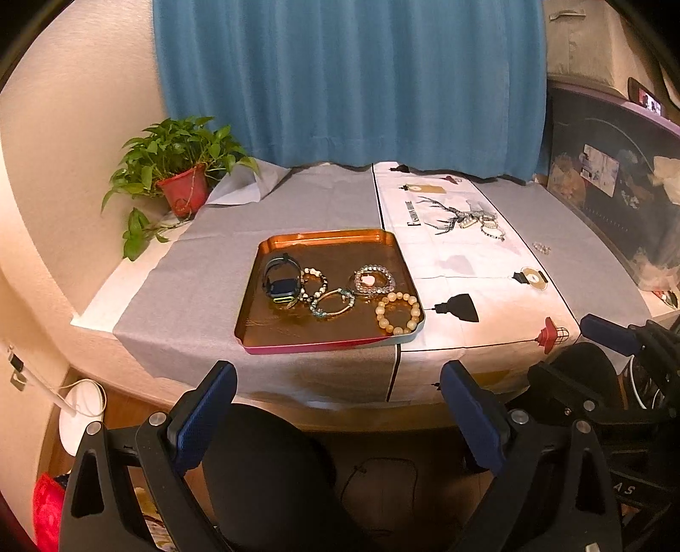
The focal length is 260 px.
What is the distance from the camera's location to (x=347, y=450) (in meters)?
0.660

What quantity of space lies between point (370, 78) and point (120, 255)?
87.6 centimetres

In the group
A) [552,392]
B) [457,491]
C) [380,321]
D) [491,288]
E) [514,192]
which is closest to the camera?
[552,392]

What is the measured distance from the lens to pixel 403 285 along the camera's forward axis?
0.392 meters

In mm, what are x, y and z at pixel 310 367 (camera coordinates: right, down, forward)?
(-37, 105, 333)

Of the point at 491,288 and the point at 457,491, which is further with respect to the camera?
the point at 457,491

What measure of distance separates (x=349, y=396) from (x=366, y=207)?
1.383ft

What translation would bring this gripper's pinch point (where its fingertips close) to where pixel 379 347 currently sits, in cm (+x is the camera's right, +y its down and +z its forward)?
(5.2, 3.9, 18.6)

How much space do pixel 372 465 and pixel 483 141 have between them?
1006mm

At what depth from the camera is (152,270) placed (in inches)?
19.13

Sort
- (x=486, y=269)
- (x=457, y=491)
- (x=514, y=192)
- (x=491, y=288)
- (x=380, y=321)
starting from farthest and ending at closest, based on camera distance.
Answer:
1. (x=514, y=192)
2. (x=457, y=491)
3. (x=486, y=269)
4. (x=491, y=288)
5. (x=380, y=321)

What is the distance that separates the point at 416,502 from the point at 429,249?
670mm

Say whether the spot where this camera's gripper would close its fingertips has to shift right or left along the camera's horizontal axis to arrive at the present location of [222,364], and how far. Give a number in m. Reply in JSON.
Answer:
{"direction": "left", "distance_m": 0.049}

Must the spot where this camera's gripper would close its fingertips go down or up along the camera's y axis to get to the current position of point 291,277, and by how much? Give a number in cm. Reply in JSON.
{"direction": "up", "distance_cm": 5.1}

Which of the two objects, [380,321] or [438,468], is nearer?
[380,321]

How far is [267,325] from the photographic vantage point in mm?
358

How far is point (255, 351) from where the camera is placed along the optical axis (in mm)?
317

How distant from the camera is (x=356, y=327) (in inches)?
13.54

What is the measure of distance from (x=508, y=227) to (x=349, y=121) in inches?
21.11

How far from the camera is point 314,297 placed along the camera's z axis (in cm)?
38.2

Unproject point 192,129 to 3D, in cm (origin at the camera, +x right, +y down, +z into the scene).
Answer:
(-39.8, -43.3, 53.5)

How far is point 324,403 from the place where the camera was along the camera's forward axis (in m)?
0.412

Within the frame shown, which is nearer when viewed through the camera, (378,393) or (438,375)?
(438,375)

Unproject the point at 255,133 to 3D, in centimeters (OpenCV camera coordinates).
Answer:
(-25.7, -47.9, 68.2)

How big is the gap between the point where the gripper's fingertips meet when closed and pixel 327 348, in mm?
190

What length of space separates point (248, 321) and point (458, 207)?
1.778ft

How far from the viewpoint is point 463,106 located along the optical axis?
56.9cm
